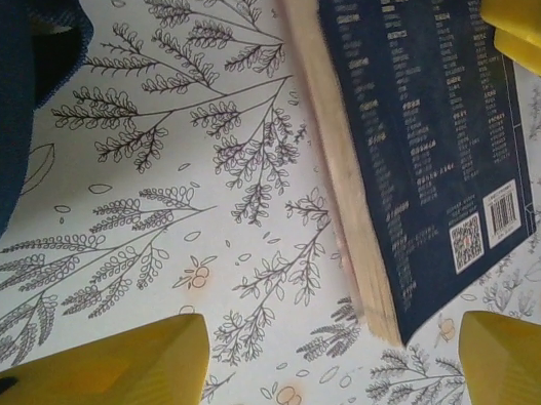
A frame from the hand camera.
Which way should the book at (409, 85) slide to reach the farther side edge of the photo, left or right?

left

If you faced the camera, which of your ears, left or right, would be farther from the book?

right

